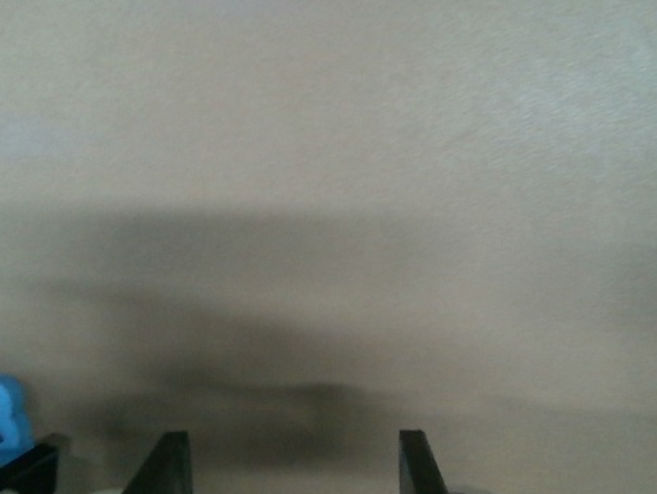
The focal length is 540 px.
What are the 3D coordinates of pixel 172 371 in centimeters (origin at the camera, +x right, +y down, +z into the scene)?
(-6.2, 4.9, 21.0)

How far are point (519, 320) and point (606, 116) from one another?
76 mm

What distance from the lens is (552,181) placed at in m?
0.186

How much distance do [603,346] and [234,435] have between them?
5.67 inches

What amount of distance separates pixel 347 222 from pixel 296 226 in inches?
0.74

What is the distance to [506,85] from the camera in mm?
183

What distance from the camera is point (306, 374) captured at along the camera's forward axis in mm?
205

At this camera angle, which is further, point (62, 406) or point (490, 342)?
point (62, 406)

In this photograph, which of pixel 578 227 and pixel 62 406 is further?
pixel 62 406

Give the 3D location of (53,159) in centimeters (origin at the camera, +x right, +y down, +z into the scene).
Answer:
(-10.5, -3.3, 20.3)

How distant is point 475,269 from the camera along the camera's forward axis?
7.60 inches

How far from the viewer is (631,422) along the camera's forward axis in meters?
0.195

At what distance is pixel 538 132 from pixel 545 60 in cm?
2.4

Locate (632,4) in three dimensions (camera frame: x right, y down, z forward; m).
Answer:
(0.100, -0.080, 0.176)

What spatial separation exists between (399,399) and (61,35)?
18.4 cm

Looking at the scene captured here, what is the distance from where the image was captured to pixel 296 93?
19.1 cm

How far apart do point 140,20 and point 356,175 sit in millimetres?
96

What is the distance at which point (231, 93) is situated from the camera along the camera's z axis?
0.193 metres

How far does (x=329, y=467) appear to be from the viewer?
0.687ft

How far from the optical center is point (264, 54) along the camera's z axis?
0.624 feet
